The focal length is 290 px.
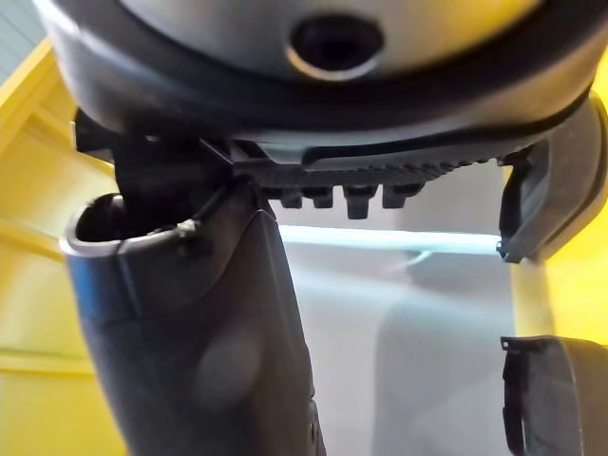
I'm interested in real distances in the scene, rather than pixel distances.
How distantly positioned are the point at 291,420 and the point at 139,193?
0.07 metres

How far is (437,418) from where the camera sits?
0.508 feet

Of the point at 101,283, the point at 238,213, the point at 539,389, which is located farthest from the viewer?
the point at 539,389

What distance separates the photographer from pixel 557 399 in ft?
0.28

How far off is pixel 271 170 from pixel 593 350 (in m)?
0.10

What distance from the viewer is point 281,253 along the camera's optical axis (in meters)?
0.07

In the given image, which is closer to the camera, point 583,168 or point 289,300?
point 289,300

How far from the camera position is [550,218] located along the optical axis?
0.12m

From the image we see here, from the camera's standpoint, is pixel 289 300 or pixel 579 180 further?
pixel 579 180

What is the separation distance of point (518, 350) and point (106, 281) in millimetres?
132

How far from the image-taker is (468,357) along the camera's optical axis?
16.0 centimetres

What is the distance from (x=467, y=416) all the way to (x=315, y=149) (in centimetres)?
16.0

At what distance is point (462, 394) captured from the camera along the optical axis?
0.15 meters

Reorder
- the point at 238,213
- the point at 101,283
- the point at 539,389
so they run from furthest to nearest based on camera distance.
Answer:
the point at 539,389
the point at 238,213
the point at 101,283

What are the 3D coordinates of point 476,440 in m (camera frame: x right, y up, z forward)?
(0.079, -0.099, 0.137)

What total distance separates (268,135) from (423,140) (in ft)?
0.11

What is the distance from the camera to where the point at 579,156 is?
0.12 m

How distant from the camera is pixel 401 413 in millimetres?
161

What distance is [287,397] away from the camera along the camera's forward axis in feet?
0.22

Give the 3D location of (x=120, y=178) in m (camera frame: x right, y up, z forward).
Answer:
(-0.041, 0.012, 0.062)

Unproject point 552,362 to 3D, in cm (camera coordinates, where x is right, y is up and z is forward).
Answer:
(7.4, -4.0, 8.8)

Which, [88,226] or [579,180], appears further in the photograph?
[579,180]

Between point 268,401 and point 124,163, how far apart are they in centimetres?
6.0
